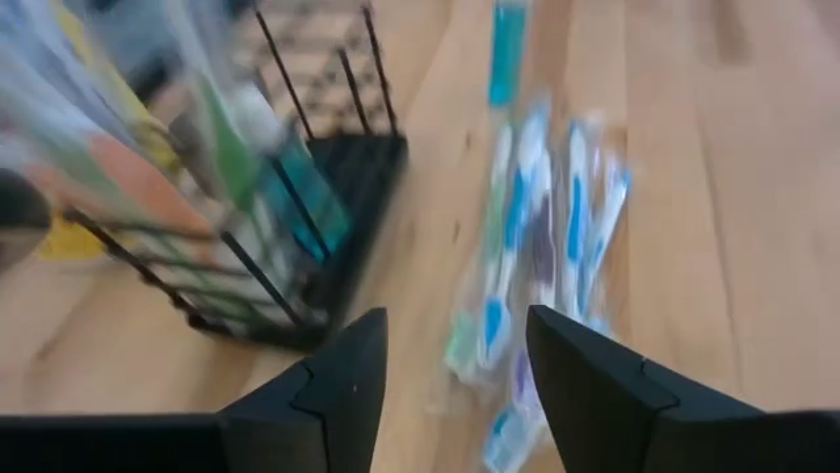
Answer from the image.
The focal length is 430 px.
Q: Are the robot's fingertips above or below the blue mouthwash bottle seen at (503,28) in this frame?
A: below
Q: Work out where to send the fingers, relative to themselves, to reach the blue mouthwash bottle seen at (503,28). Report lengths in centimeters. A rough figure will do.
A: right: 4 cm, up: 9 cm and forward: 20 cm
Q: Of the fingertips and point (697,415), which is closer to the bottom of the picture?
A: point (697,415)
